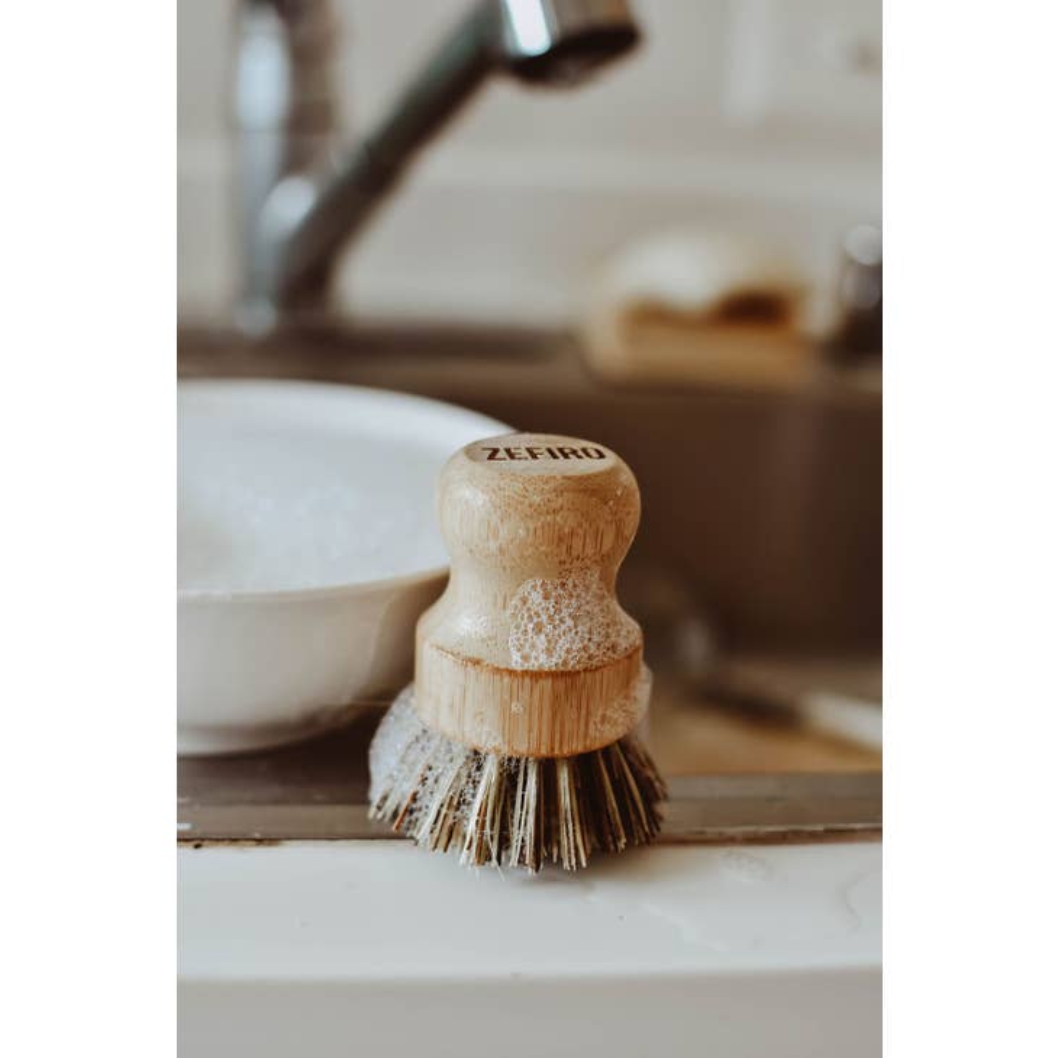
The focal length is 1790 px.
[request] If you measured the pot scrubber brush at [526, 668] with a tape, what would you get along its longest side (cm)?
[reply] 8.4 cm
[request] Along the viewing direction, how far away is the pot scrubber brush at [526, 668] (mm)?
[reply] 347 mm
